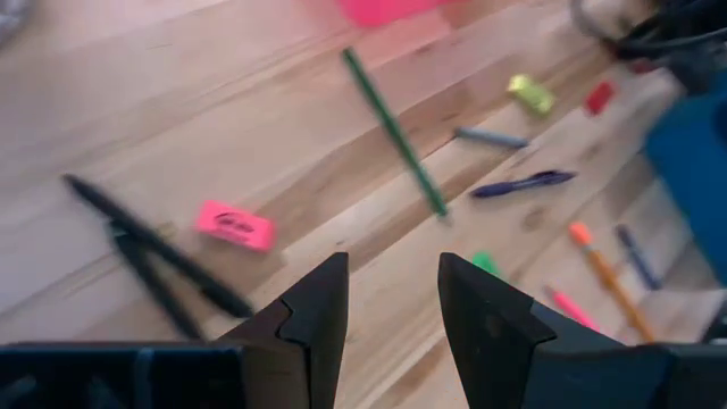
**If the pink eraser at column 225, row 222 were shoved to the left across the picture, would it head toward the edge or the middle?**
the edge

**As the camera sees it, are both 'the gripper isn't right of the pink eraser' and 'the pink eraser isn't left of the gripper' true?**
no

